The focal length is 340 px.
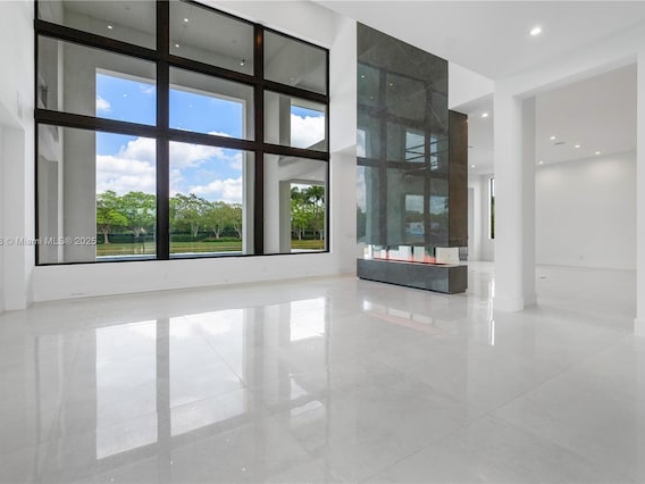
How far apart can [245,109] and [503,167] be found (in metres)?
5.94

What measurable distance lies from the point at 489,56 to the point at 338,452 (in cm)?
469

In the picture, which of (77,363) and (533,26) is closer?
(77,363)

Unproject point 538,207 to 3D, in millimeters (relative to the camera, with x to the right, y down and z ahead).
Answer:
(7872, -1260, 12668)

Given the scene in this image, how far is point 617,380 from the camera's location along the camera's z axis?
265 centimetres

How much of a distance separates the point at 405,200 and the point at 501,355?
449 cm

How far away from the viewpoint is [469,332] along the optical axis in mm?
3882

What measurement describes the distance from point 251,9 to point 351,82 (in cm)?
283

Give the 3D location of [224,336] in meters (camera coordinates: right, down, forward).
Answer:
(-1.07, 1.03, 3.71)

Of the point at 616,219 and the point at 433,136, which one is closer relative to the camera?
the point at 433,136

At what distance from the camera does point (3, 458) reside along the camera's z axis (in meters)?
1.67

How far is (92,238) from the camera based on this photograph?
21.3 feet

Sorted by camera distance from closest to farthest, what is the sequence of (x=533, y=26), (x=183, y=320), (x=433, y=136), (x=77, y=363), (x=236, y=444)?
(x=236, y=444)
(x=77, y=363)
(x=533, y=26)
(x=183, y=320)
(x=433, y=136)

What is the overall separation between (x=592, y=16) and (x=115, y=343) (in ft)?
19.3

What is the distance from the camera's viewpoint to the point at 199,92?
771 centimetres

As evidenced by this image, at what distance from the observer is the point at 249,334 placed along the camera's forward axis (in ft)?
12.5

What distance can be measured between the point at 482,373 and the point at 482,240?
13.1 metres

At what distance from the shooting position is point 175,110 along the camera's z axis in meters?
7.21

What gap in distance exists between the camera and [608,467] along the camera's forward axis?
1.65 meters

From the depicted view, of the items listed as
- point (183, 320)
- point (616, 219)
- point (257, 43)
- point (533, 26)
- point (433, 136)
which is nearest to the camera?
point (533, 26)

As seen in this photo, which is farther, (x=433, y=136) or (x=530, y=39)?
(x=433, y=136)

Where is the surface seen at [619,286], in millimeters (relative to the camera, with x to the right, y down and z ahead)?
(6122, 927, 7215)

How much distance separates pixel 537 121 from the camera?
25.5 feet
